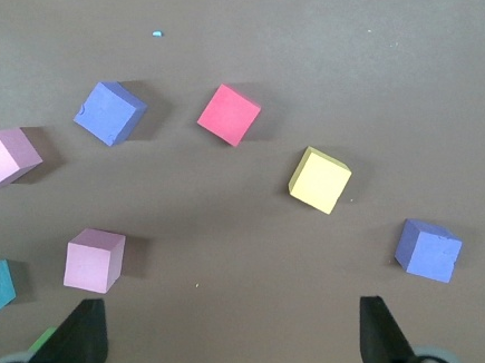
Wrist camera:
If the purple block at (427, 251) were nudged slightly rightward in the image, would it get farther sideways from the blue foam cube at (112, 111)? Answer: Yes
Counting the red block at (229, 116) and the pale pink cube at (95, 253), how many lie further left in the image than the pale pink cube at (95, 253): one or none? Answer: None
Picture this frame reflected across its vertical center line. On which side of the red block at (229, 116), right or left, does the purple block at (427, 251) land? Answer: Left
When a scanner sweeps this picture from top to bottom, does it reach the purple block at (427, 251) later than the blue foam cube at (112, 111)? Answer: Yes
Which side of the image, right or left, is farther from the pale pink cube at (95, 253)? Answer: Right
